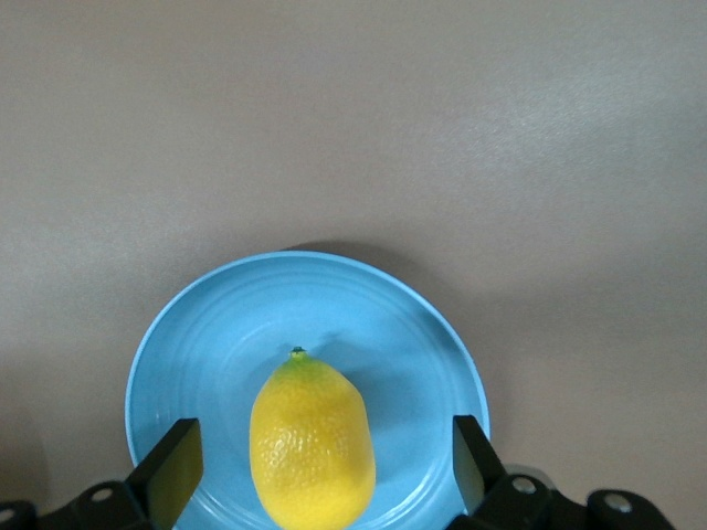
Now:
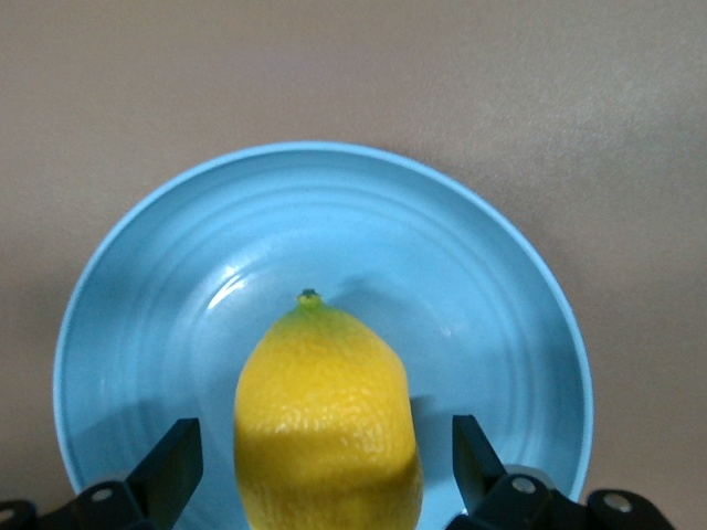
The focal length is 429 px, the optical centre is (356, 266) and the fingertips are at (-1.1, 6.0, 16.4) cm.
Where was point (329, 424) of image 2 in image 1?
[308, 440]
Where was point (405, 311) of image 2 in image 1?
[366, 353]
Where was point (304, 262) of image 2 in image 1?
[296, 321]
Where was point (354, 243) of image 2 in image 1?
[330, 309]
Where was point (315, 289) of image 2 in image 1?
[302, 346]
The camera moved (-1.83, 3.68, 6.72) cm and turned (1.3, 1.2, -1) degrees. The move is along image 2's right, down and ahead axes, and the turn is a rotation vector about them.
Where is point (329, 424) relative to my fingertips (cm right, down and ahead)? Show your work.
Same point in image 1: (308, 440)
Lens distortion: small
Without the rotation = (308, 440) rotated by (-1.3, -1.2, 1) degrees = (295, 451)
Shift in x = 295 - 329 = -34 px
Pixels from centre = 295 - 356 = -61 px
Depth = (focal length * move right - pixels from centre * move ahead) / shift = (429 * (-1.83) - (-61) * 6.72) / (-34) = (-785.07 - (-409.92)) / (-34) = -375.15 / (-34) = 11.0 cm
Right of the camera = (x - centre x) * depth / focal length = (329 - 356) * 11.0 / 429 = -0.7 cm
Down from the camera = (y - centre y) * depth / focal length = (424 - 266) * 11.0 / 429 = 4.1 cm
From the fingertips = (right, down, depth) - fingertips = (-0.7, 4.1, 11.0) - (-1.1, 6.0, 16.4) = (0.4, -1.9, -5.4) cm
Is that point where the fingertips would close? no
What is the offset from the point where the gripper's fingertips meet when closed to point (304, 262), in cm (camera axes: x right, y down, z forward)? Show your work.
Same point in image 1: (296, 321)
Lens distortion: small
Without the rotation = (296, 321) rotated by (-1.3, -1.2, 1) degrees = (286, 330)
Shift in y = 330 - 262 = 68 px
Pixels from centre = 330 - 266 = 64 px
Depth = (focal length * move down - pixels from centre * move ahead) / shift = (429 * 3.68 - 64 * 6.72) / 68 = (1578.72 - 430.08) / 68 = 1148.64 / 68 = 16.9 cm
Right of the camera = (x - centre x) * depth / focal length = (304 - 356) * 16.9 / 429 = -2.0 cm
Down from the camera = (y - centre y) * depth / focal length = (262 - 266) * 16.9 / 429 = -0.2 cm
From the fingertips = (right, down, depth) - fingertips = (-2.0, -0.2, 16.9) - (-1.1, 6.0, 16.4) = (-0.9, -6.2, 0.5) cm
Is that point where the fingertips would close? no
